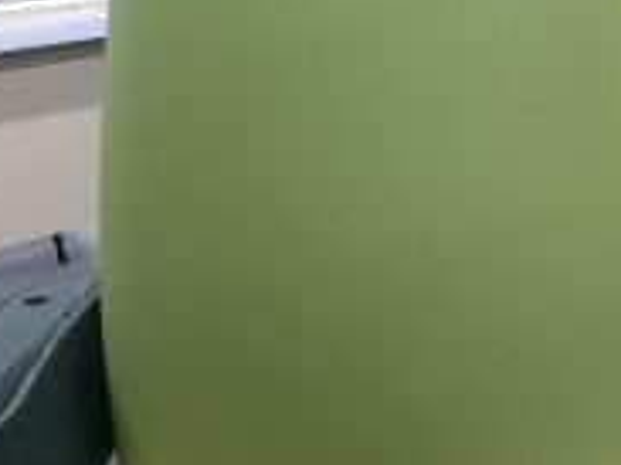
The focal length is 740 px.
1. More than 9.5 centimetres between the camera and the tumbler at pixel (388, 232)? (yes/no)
No.
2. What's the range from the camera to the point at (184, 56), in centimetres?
6.6 centimetres.
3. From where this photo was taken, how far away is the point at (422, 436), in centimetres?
6.7 centimetres.
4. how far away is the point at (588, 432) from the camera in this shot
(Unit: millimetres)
73 millimetres.
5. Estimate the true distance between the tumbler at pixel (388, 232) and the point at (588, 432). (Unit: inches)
1.2 inches.
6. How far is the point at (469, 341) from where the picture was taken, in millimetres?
66 millimetres.
